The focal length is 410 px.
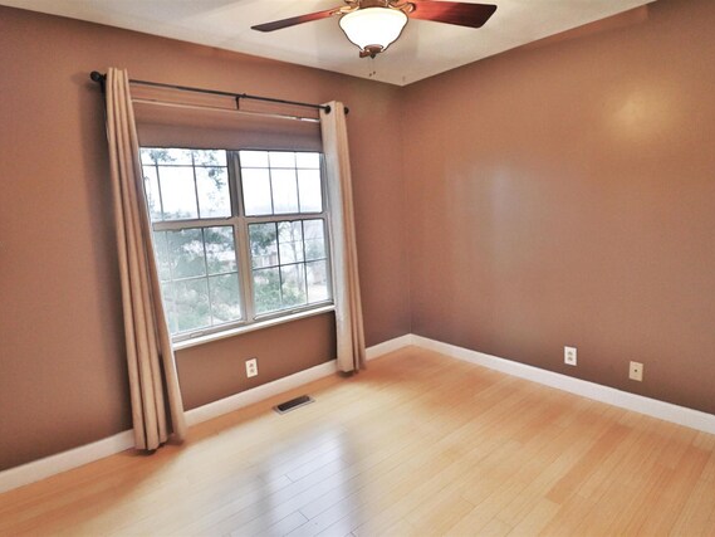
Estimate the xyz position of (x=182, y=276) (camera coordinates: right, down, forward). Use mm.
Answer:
(-1173, 51, 2732)

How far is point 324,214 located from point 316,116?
2.54ft

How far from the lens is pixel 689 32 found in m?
2.23

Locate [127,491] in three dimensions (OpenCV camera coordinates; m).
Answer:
(-1.22, 1.18, 2.16)

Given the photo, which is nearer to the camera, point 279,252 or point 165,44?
point 165,44

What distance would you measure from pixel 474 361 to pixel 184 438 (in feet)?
7.83

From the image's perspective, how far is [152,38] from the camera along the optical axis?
8.12 ft

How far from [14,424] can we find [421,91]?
372cm

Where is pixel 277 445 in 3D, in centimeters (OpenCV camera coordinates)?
(-50, 110, 251)

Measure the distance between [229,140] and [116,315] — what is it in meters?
1.33

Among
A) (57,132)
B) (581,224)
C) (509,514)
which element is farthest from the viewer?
(581,224)

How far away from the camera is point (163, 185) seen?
263 centimetres

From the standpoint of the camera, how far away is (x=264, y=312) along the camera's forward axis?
3.14 metres

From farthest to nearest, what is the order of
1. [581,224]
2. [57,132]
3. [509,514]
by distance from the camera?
[581,224] → [57,132] → [509,514]

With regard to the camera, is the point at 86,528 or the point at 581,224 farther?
the point at 581,224

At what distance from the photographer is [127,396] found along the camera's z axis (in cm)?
253

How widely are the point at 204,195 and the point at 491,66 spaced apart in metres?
2.35

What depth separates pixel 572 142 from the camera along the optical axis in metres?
2.75

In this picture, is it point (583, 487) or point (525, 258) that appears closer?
point (583, 487)

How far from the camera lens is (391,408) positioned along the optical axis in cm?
292

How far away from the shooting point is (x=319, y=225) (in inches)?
134

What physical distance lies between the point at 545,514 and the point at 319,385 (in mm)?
1883

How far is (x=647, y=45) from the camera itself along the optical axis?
2.37 metres
